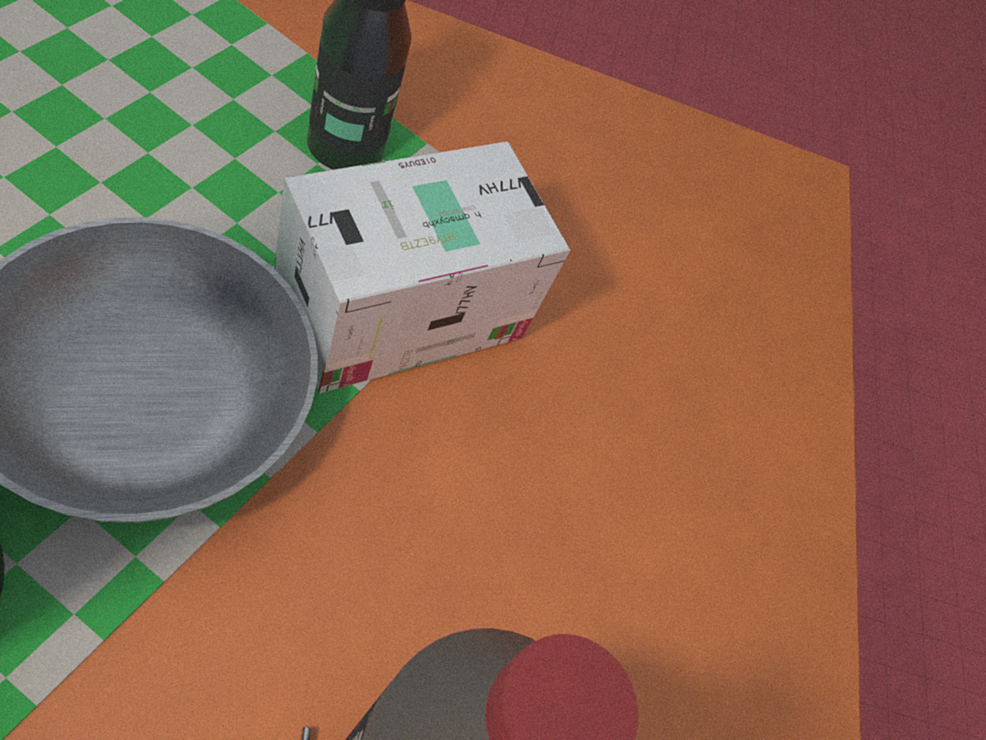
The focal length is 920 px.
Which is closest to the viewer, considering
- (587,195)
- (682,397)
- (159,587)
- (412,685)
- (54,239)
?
(412,685)

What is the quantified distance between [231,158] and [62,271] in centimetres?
12.0

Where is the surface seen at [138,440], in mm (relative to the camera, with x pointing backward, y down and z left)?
(-394, 30, 152)

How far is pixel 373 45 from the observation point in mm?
436

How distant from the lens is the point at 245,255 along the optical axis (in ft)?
1.378

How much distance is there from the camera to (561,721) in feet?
0.617

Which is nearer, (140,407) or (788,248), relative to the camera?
(140,407)

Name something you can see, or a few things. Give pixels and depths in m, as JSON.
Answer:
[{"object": "bowl", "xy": [146, 369], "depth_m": 0.412}]

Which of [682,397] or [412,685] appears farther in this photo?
[682,397]

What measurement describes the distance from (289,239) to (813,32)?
5.880 feet

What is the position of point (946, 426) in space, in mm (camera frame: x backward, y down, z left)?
(-1443, 89, -714)

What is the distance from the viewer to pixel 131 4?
1.728 feet

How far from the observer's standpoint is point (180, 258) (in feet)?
1.397

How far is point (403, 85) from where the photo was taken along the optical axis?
555 millimetres

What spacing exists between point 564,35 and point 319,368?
141.3 cm

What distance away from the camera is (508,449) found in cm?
44.8

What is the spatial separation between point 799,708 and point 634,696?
0.869 feet

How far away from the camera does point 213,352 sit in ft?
1.394
